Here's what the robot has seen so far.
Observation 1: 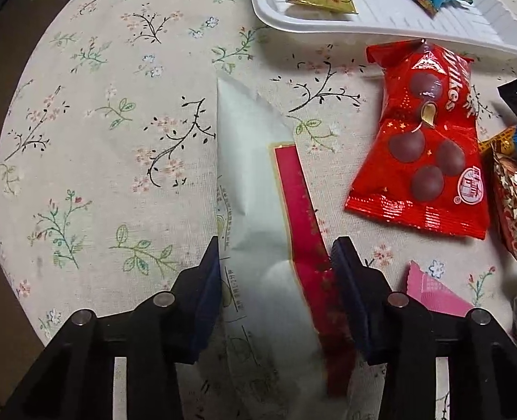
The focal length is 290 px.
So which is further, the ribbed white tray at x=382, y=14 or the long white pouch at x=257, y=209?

ribbed white tray

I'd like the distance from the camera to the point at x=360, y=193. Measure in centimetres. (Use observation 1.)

12.7

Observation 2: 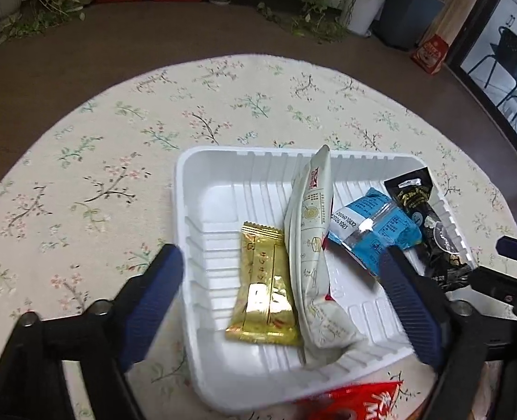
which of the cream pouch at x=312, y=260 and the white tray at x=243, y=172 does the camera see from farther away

white tray

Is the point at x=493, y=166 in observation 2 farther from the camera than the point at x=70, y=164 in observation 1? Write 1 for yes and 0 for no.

1

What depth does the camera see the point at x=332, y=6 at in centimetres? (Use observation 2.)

155.4

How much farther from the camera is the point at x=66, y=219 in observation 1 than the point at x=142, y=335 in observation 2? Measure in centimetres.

5.9

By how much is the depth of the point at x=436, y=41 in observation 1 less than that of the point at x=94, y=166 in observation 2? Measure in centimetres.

9.7

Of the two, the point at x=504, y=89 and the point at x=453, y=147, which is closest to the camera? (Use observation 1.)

point at x=453, y=147

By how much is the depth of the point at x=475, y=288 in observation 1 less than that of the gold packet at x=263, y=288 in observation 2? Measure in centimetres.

7.4

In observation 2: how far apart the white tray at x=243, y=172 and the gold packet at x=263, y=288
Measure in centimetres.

10.6

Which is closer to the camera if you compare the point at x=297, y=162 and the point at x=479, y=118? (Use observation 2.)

point at x=297, y=162

